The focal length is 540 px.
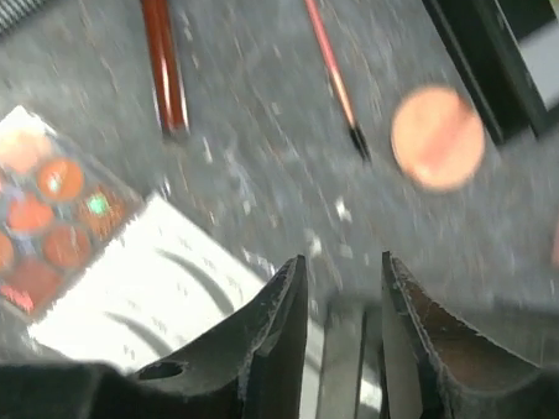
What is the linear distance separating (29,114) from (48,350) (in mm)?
104

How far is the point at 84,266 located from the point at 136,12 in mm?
121

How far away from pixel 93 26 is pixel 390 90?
15.4 centimetres

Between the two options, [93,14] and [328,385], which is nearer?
[93,14]

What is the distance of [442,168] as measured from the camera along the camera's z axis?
29.3 cm

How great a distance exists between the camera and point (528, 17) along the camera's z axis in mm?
281

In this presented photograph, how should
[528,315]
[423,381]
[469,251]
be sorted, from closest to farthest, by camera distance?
1. [423,381]
2. [528,315]
3. [469,251]

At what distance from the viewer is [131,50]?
26.3 centimetres

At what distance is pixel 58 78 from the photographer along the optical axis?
0.25 meters

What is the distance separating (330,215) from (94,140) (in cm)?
12.0

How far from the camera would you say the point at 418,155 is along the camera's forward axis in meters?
0.29

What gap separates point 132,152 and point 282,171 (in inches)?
2.86

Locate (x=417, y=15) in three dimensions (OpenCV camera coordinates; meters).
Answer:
(0.081, -0.114, 0.304)

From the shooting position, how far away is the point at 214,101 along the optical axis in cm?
27.2

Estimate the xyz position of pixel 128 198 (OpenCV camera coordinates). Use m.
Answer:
(-0.068, -0.005, 0.258)

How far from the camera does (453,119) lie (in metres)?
0.29

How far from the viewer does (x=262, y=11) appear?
28.0 cm

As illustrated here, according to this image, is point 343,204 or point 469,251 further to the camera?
point 469,251

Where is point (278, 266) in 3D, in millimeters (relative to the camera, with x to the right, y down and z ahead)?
(1, 29, 278)

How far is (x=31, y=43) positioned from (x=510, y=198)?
0.27 m

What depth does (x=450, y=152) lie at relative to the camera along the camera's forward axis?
29.4 centimetres

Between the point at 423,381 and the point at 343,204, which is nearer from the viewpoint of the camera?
the point at 423,381

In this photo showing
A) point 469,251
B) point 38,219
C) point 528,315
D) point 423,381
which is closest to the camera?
point 423,381
